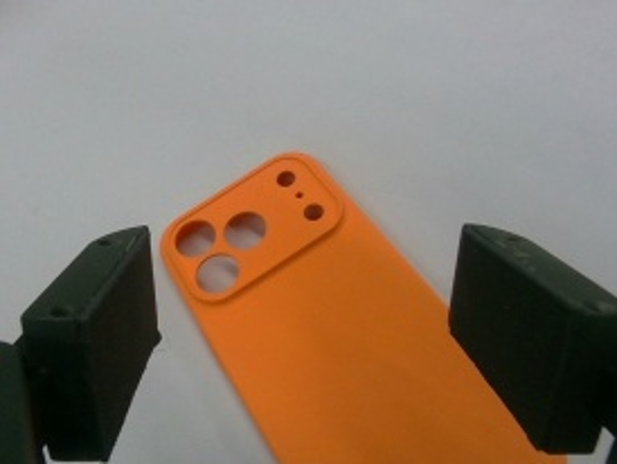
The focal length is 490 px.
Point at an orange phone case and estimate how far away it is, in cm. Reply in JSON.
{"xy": [410, 462], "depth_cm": 14.8}
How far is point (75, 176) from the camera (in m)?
0.241
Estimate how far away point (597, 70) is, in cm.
20.5
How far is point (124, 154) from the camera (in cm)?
24.1
